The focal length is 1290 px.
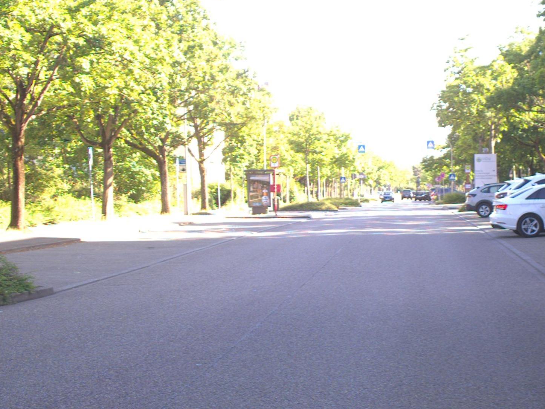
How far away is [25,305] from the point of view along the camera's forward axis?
17463mm

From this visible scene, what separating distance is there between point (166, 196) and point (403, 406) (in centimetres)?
6923

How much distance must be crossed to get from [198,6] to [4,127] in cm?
1091

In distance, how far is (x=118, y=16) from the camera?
38.2 m

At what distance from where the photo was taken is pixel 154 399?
30.8ft

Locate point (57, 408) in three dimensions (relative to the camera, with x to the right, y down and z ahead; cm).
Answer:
(-151, 142, 910)

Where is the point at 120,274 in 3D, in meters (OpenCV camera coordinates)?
(-2.71, 1.25, 23.19)

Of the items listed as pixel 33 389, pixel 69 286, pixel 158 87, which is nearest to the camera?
pixel 33 389

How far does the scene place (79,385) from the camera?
1023 centimetres

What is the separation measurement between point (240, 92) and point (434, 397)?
144 feet

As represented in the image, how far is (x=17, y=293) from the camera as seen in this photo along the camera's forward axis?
58.8 feet

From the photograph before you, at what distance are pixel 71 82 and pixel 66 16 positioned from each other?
10.4 metres

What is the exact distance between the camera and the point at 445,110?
7811 cm

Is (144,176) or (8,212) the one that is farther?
(144,176)

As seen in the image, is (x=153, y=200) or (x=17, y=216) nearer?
(x=17, y=216)

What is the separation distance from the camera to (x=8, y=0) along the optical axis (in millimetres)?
29236

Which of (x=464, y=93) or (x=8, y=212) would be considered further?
(x=464, y=93)

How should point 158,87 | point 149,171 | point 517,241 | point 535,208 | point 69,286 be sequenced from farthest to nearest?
point 149,171 → point 158,87 → point 535,208 → point 517,241 → point 69,286

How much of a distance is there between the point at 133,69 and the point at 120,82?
1.67 metres

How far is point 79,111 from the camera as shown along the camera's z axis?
45043 millimetres

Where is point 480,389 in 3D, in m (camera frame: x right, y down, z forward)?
(1.57, 1.39, 9.72)

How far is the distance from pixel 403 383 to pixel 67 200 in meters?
48.1

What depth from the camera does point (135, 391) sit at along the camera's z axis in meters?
9.74
